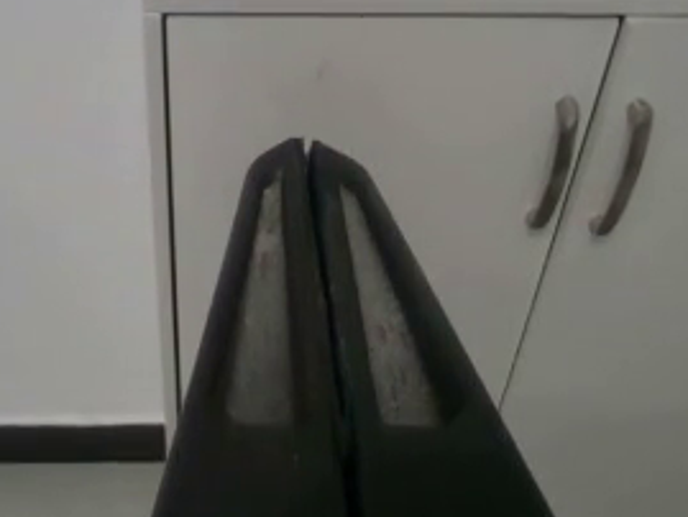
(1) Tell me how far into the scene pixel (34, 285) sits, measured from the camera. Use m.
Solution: about 0.779 m
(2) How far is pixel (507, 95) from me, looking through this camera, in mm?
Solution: about 425 mm
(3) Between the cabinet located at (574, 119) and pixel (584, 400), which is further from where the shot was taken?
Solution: pixel (584, 400)
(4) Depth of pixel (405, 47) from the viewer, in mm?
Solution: about 396 mm
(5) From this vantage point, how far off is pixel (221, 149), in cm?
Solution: about 41.0 cm
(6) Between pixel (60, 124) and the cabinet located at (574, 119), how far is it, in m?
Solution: about 0.421 m
